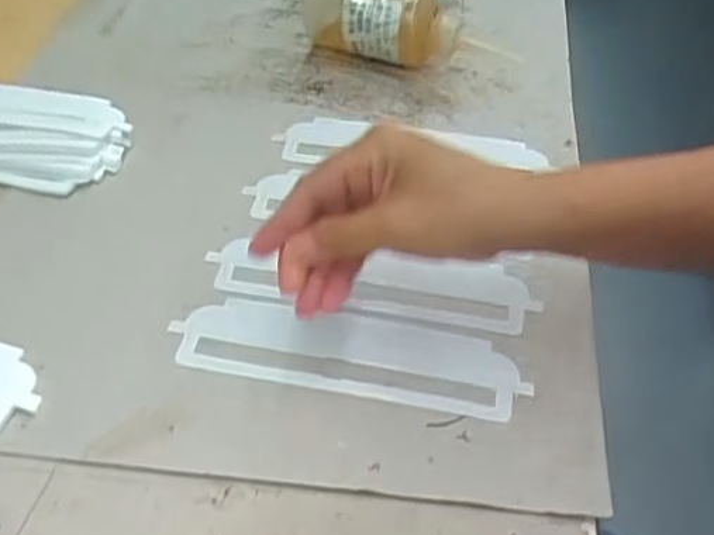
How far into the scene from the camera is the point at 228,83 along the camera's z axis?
1.949ft

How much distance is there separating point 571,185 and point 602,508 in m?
0.151

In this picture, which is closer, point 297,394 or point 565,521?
point 565,521

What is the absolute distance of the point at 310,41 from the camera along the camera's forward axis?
2.064ft

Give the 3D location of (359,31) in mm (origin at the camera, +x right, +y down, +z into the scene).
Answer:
(2, -169, 576)

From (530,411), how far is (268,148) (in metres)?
0.259

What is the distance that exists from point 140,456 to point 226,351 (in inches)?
2.80

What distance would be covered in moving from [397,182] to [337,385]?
11.3 cm

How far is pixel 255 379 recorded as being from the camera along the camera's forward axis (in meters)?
0.410

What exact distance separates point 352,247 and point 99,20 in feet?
1.169

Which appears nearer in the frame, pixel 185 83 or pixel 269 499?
pixel 269 499

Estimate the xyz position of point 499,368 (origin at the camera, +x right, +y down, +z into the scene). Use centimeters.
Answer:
(7.5, 5.3, 41.5)

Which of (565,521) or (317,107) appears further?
(317,107)

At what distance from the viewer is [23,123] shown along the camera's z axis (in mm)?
520

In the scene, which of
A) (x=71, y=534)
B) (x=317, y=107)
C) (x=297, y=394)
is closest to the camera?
(x=71, y=534)

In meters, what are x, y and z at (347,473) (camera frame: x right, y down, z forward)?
(-0.005, 0.098, 0.373)

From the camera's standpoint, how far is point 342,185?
369 millimetres

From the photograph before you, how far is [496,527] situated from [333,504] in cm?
7.6

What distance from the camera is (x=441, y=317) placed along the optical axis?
43.8 centimetres

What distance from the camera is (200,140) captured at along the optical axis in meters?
0.552

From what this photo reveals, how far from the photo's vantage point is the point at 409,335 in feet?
1.412

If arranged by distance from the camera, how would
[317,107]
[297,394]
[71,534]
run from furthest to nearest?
[317,107] → [297,394] → [71,534]

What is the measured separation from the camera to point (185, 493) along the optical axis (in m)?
0.368
